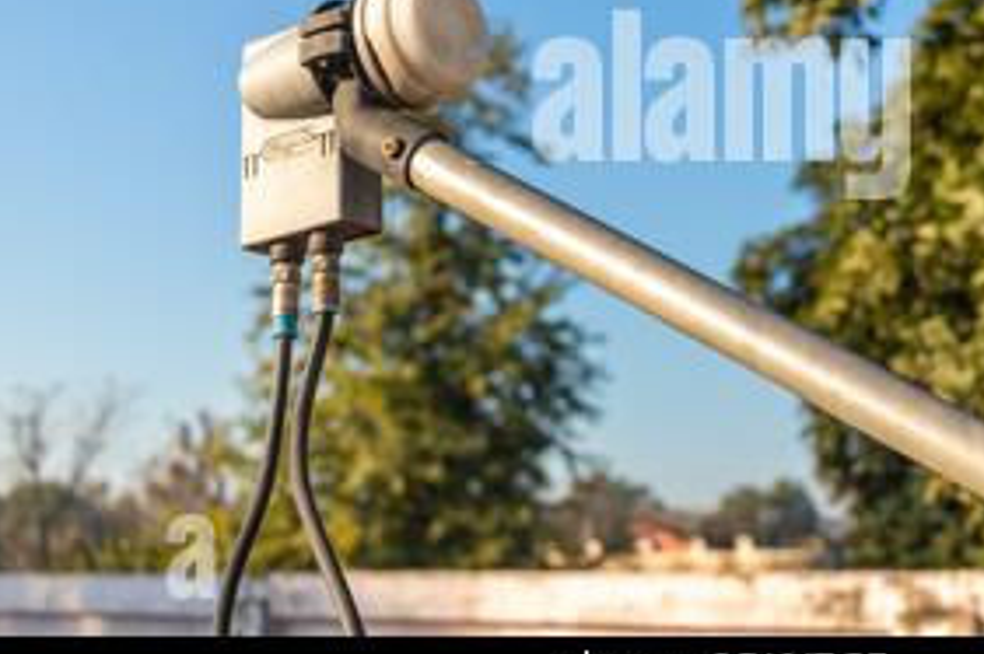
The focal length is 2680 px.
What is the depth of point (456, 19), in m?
1.169
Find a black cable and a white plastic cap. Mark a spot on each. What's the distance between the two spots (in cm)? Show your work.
Black cable: pixel (306, 480), depth ≈ 116.2 cm
White plastic cap: pixel (418, 36), depth ≈ 115.1 cm
Offset across the image ≈ 19.9 cm
Depth offset = 116.2 − 115.1 = 1.1 cm
Distance = √(offset across the image² + depth offset²) = √(19.9² + 1.1²) = 19.9 cm
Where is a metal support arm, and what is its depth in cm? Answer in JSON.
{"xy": [712, 316], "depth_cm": 97.2}
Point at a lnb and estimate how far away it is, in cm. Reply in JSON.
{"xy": [369, 61], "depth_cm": 116.4}
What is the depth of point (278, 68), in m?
1.196
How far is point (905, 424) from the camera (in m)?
0.916
